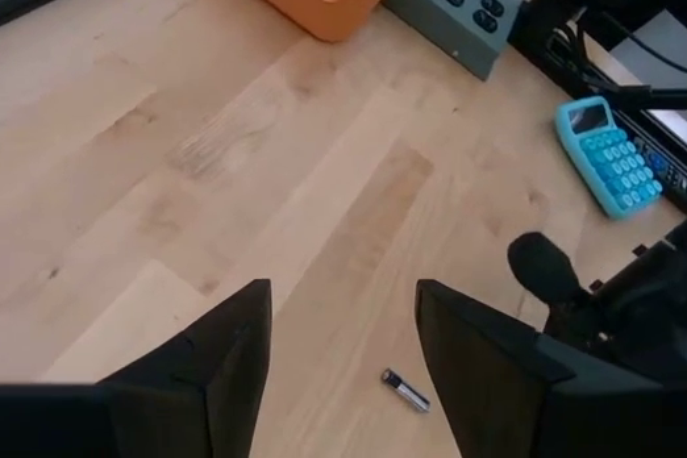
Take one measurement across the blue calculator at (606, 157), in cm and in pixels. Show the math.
True size ≈ 15.3 cm
Edges: (570, 103), (640, 208)
Size in pixels = sqrt((640 - 570)^2 + (208 - 103)^2) = 126 px
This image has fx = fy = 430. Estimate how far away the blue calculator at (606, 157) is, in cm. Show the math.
Distance from the camera = focal length * true size / size in pixels = 430 * 15.3 / 126 = 52.2 cm
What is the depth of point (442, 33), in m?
0.505
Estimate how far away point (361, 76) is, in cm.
44.8
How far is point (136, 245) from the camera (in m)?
0.296
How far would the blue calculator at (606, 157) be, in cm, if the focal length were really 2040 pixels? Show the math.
Distance from the camera = focal length * true size / size in pixels = 2040 * 15.3 / 126 = 247.7 cm
